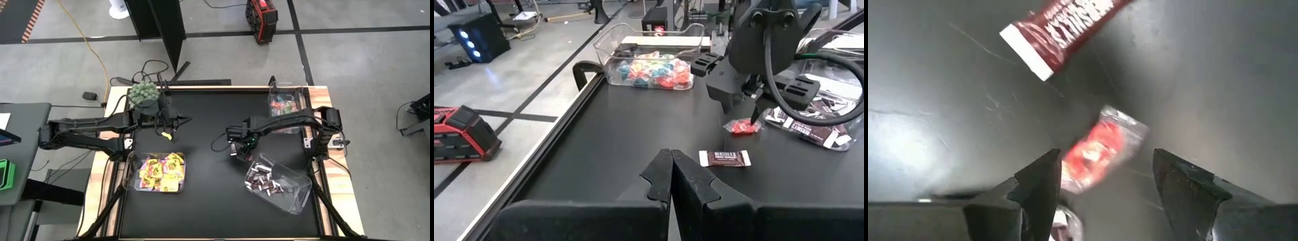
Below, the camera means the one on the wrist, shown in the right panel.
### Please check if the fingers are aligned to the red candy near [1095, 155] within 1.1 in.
Yep.

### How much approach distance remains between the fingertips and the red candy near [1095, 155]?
Approx. 2.1 cm.

